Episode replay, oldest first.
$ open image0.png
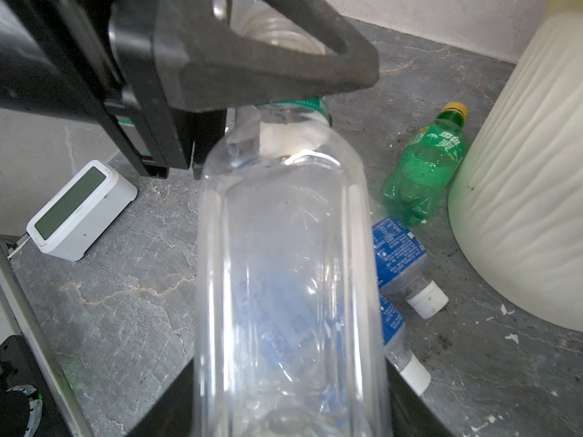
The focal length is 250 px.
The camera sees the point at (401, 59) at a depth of 415 millimeters.
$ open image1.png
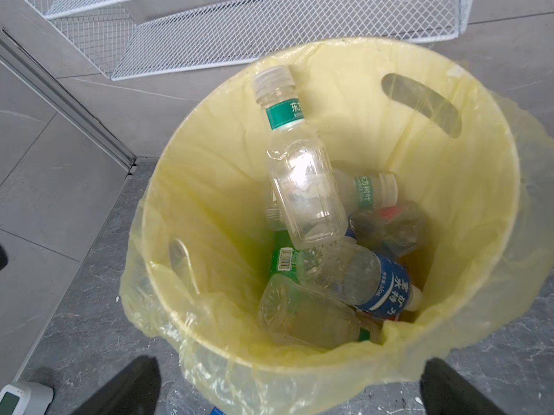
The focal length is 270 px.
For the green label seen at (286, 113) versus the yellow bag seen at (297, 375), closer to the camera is the yellow bag.
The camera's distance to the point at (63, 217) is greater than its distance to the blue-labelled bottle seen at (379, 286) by 410 millimeters.
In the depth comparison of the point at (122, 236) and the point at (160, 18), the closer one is the point at (160, 18).
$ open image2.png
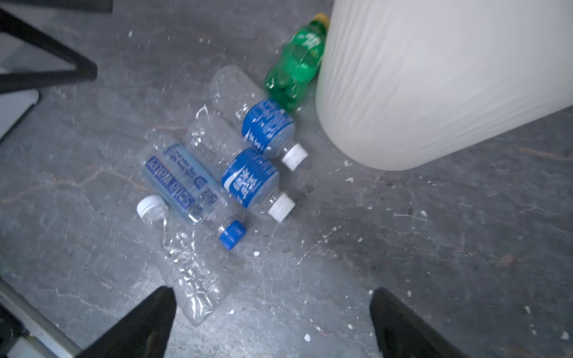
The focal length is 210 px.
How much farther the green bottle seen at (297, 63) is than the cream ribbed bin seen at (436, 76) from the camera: 143 millimeters.
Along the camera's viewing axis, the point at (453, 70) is 141 millimeters out.
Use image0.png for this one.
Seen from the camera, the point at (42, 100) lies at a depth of 80 millimeters.
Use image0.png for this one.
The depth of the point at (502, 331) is 244 millimeters.
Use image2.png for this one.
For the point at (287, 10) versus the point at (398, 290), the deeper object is the point at (287, 10).
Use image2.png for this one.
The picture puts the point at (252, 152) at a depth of 249 millimeters.
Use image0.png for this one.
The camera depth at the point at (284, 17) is 95 millimeters.
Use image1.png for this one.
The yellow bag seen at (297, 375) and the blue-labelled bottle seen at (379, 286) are 181 millimeters apart.
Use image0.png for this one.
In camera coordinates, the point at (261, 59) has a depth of 72 millimeters.
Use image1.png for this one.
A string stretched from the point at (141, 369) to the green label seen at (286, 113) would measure 219 millimeters.
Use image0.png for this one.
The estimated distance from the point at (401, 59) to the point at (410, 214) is 293 millimeters.
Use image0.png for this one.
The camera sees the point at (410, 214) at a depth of 269 millimeters.
